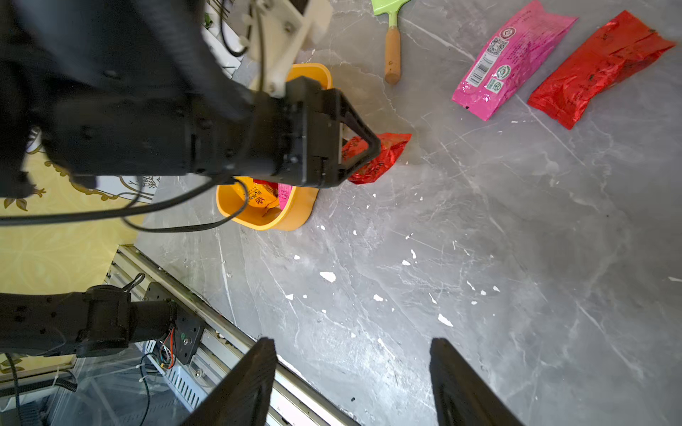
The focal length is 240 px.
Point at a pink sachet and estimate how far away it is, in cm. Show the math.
Location: (526, 39)
Edge pixels: (490, 39), (532, 74)
Size in pixels = sqrt((532 - 490)**2 + (74 - 39)**2) = 55 px
Physical size ~ 6.0 cm
Depth = focal length * physical size / size in pixels = 240 * 6.0 / 55 = 26.2 cm
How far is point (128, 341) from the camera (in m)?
0.381
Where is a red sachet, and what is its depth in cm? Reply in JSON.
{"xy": [623, 48], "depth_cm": 22.2}
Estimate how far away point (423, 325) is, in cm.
27.0
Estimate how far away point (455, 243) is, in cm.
27.6
